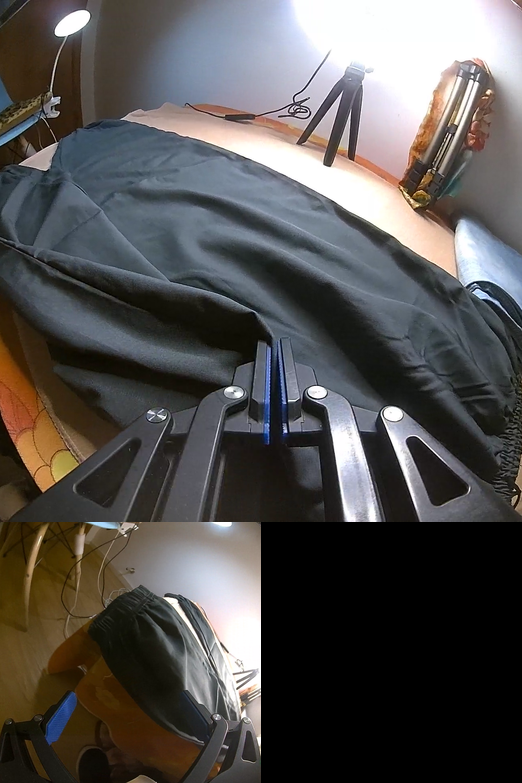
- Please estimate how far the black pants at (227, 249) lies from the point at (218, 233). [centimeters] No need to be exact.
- 2 cm
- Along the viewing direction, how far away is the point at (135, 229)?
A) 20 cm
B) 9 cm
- A
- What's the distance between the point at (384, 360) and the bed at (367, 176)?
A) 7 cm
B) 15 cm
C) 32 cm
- C
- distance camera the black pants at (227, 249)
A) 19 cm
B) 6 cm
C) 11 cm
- A
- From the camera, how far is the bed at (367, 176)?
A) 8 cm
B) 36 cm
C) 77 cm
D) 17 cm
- B
